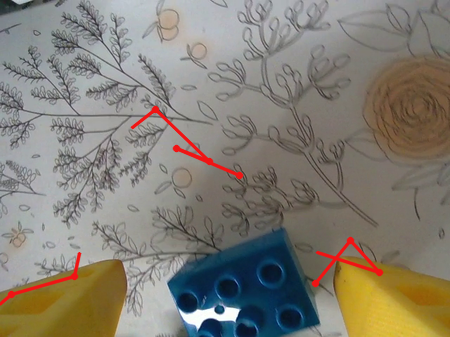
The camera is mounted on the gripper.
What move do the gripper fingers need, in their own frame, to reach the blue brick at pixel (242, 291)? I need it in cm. 0.4 centimeters to the right, then 0.8 centimeters down, then 0.1 centimeters back
